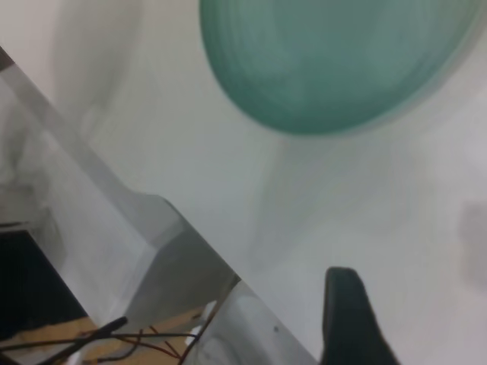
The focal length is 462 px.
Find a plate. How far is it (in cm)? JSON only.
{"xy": [328, 61], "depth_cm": 31.6}
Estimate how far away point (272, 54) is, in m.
0.34
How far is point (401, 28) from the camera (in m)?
0.29
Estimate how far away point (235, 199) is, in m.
0.37
